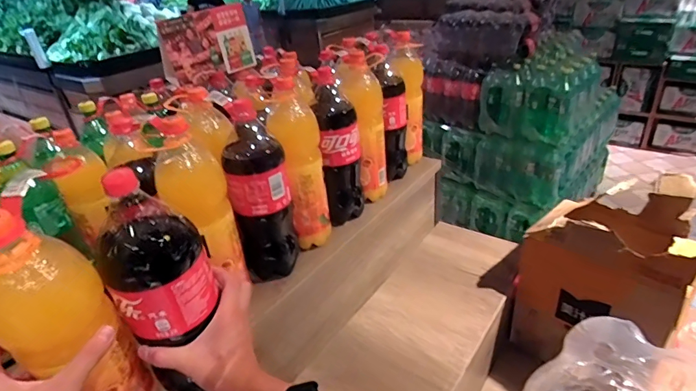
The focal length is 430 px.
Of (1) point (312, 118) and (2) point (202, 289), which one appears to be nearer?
(2) point (202, 289)

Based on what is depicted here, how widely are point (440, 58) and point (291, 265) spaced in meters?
1.762

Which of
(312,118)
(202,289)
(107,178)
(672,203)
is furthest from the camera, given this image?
(672,203)

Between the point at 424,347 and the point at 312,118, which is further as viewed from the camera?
the point at 424,347

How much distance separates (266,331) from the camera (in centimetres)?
77.0

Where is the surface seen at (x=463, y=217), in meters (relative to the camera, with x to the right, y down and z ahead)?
(0.675, 0.130, 2.489)

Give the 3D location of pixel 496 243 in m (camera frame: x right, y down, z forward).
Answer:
(0.404, 0.132, 1.165)

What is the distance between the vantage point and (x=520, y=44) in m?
1.956

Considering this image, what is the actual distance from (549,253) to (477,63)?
57.32 inches

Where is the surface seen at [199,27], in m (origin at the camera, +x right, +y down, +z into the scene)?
(-0.345, -0.392, 0.995)

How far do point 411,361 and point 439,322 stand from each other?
12.8 centimetres

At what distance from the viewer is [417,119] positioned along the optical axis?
1111 mm

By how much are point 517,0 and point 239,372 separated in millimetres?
2451

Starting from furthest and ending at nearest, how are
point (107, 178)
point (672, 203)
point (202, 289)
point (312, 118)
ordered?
point (672, 203)
point (312, 118)
point (202, 289)
point (107, 178)

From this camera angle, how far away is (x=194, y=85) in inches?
40.09

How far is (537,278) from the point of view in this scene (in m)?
0.921

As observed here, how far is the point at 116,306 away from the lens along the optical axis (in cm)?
44.9

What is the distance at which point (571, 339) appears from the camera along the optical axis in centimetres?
71.2

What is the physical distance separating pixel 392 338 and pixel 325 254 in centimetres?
23.0

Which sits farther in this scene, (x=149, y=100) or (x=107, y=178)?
(x=149, y=100)

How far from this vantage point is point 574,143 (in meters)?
2.050

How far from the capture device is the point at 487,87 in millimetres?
2041

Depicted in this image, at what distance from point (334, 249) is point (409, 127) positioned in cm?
40.0
